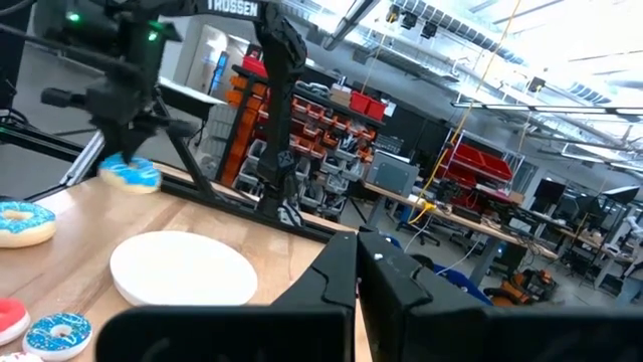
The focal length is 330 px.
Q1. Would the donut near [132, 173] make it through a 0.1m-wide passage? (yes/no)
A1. yes

